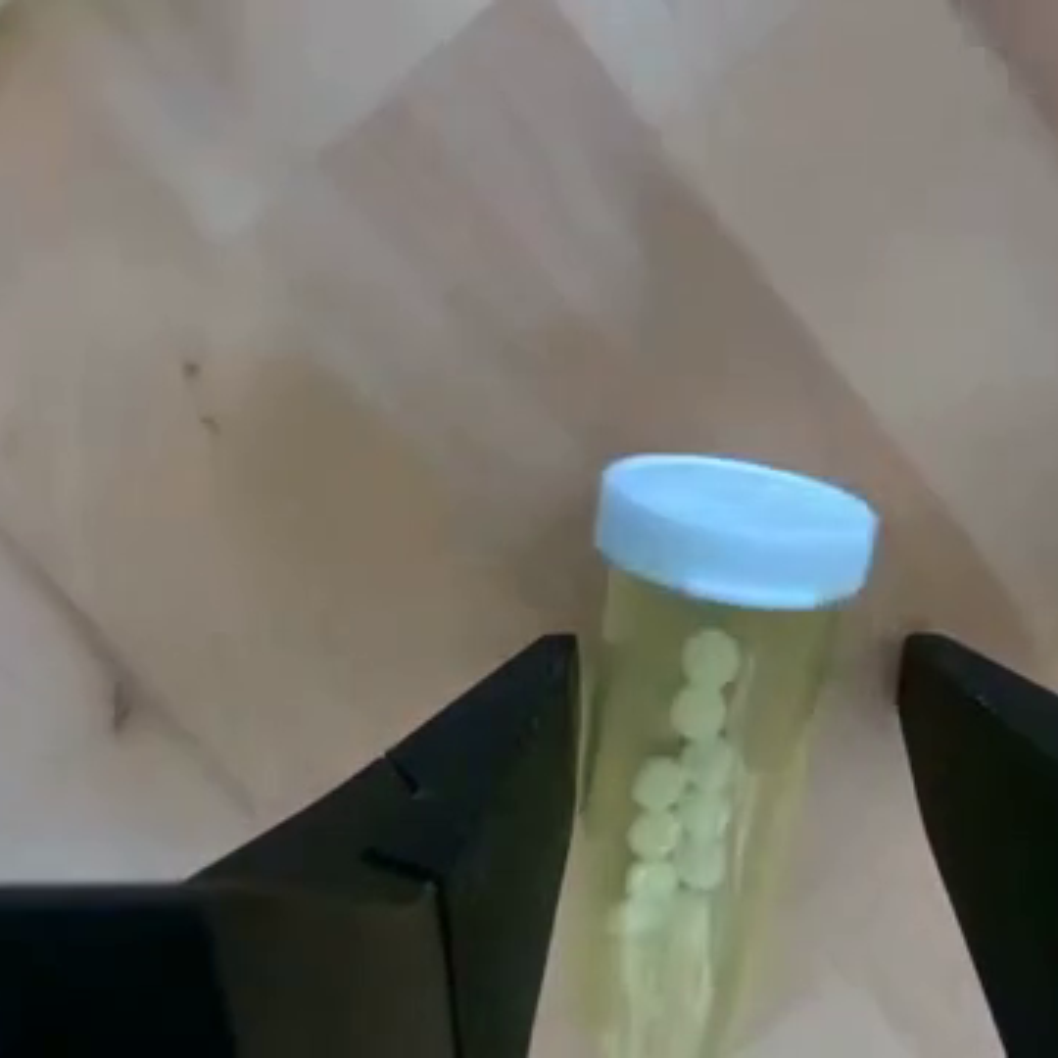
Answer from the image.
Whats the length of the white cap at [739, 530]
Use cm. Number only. 2.8
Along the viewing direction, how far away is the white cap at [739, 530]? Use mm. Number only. 91
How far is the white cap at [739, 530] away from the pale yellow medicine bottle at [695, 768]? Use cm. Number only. 2.8
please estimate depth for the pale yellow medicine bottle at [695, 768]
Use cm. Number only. 10.2
